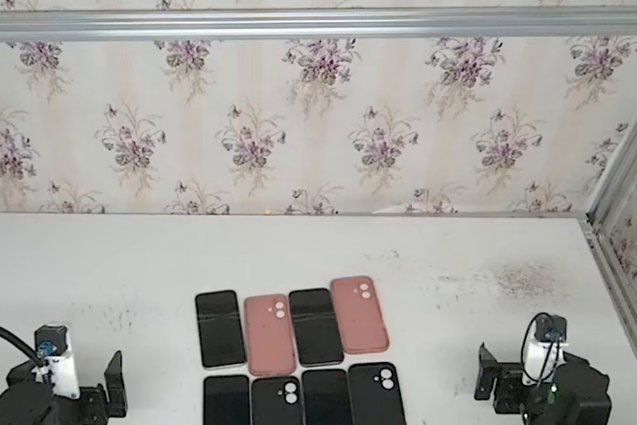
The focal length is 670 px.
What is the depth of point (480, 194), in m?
1.274
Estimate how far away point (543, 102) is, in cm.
112.9
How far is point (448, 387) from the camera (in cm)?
100.7
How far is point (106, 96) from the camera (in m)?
1.124
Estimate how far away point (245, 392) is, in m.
0.988
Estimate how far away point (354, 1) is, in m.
1.015
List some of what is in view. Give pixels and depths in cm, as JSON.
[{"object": "dark phone at right", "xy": [217, 313], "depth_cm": 108.7}]
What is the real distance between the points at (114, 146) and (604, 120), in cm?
85.5
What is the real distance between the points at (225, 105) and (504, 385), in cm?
64.5
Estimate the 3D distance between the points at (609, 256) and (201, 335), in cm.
78.5
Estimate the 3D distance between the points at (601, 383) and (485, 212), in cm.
59.5
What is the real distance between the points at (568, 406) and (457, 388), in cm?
28.1
